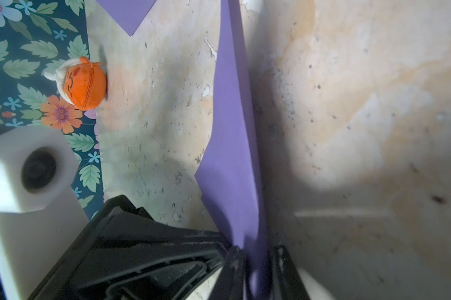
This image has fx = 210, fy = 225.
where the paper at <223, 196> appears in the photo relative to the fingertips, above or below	above
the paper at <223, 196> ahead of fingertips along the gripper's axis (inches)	1
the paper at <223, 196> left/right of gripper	left
